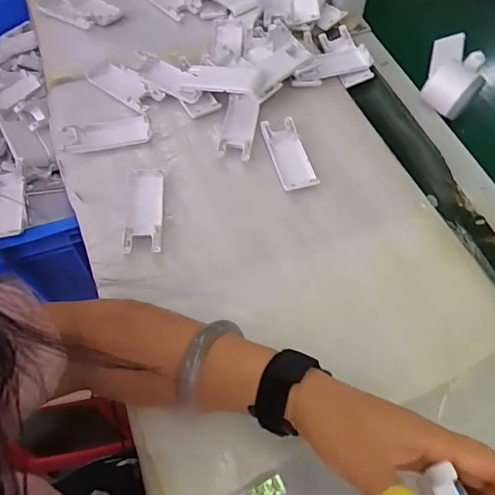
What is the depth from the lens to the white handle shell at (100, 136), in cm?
53.8
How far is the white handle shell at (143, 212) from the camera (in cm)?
48.8
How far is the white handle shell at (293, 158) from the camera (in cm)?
53.4
